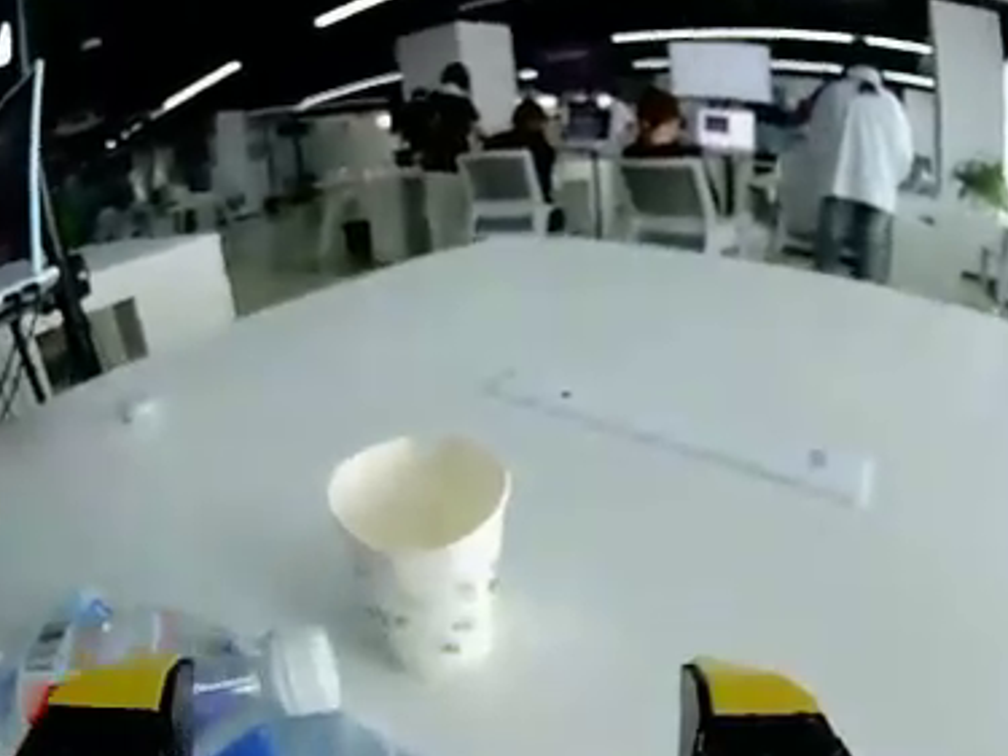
If the white power strip should be pushed away from the paper cup, do the fingers go on its left or right side in the camera image?
=> left
For someone opposite the camera, to bring the paper cup closer to the white power strip, should I say move it to your left or right?
=> left
